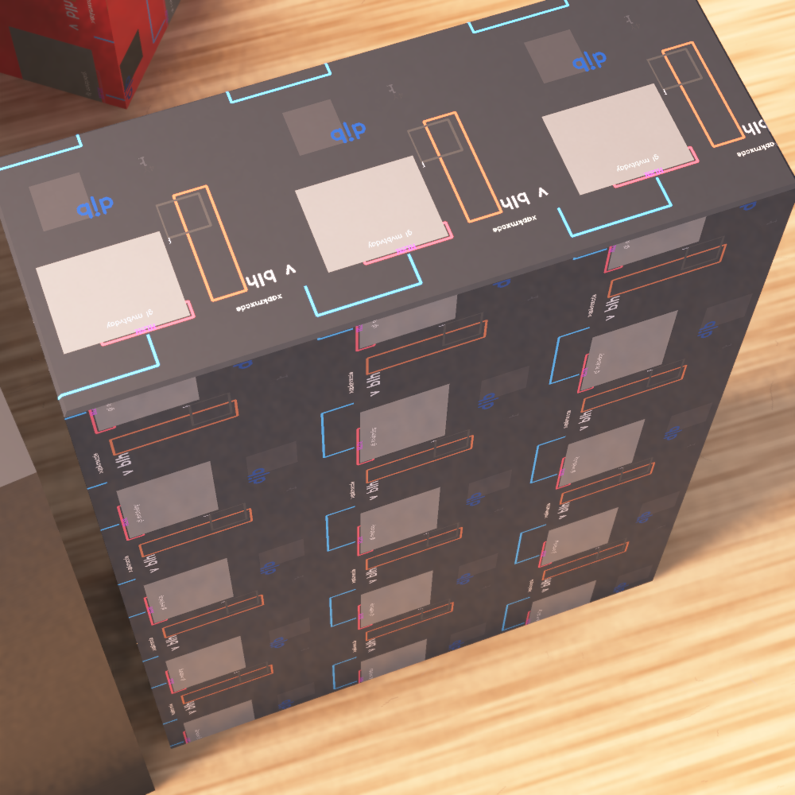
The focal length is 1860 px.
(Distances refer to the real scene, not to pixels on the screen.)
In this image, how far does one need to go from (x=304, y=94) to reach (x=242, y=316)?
5.4 centimetres

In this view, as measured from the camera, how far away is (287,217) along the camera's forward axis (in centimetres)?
37.1

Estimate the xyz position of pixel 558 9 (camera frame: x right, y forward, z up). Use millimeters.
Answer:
(34, 396, 82)

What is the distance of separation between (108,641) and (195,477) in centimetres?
18.2

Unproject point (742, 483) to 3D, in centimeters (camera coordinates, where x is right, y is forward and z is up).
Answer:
(10.9, 58.7, -2.7)

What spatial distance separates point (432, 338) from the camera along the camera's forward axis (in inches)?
14.83

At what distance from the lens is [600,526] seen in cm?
51.1

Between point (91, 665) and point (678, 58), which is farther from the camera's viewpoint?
point (91, 665)

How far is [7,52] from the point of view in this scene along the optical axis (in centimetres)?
64.1

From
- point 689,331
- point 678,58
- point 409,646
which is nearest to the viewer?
point 678,58

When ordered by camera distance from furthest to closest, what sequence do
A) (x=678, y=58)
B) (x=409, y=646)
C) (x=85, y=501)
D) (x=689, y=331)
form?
1. (x=85, y=501)
2. (x=409, y=646)
3. (x=689, y=331)
4. (x=678, y=58)

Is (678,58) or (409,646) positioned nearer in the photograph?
(678,58)

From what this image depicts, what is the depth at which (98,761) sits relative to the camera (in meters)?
0.495

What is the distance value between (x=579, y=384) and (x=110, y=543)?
11.1 centimetres

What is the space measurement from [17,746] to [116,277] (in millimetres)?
150

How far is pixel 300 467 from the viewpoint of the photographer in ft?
1.338

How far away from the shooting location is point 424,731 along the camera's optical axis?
549 millimetres

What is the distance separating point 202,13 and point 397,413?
31.0cm

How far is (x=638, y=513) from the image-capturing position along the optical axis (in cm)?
51.3

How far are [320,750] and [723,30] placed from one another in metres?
0.299

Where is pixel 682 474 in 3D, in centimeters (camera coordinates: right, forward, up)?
(7.6, 49.8, -2.1)

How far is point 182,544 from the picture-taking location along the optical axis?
421mm
